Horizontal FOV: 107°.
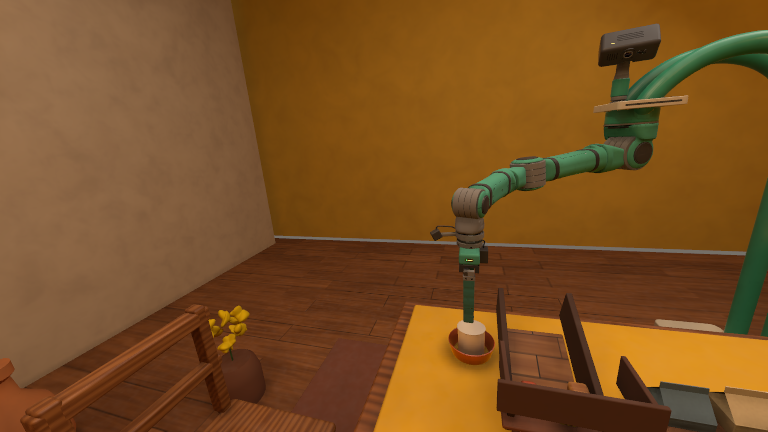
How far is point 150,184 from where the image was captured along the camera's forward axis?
251.6cm

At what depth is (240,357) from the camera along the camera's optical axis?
5.221 feet

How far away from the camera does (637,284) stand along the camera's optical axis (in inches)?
95.69

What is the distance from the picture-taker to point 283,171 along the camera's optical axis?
4.110 meters

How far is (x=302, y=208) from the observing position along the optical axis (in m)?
4.192

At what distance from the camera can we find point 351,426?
4.598 ft

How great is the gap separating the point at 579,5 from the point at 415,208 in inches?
101.17

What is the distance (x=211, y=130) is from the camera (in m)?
3.099

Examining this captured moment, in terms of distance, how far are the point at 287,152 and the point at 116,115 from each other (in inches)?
74.85

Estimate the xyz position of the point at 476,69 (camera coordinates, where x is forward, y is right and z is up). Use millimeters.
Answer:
(3078, 993, 1573)

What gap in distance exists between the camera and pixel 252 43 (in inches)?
146.17

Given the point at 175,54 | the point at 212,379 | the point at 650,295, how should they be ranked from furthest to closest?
the point at 175,54 > the point at 650,295 > the point at 212,379

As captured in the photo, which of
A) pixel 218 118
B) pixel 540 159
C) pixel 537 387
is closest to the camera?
pixel 537 387

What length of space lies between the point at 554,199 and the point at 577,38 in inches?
62.67

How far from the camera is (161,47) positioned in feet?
8.511

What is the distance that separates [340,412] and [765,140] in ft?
13.747

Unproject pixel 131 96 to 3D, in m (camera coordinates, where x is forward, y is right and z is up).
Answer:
(2.370, -2.087, 0.988)

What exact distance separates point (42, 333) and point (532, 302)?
3463 mm

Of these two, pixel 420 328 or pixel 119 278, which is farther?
pixel 119 278

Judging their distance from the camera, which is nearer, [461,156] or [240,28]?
[461,156]

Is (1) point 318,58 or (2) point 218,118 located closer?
(2) point 218,118

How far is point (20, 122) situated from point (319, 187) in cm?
261.8

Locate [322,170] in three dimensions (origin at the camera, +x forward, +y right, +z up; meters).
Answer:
(3.930, -0.843, 0.624)
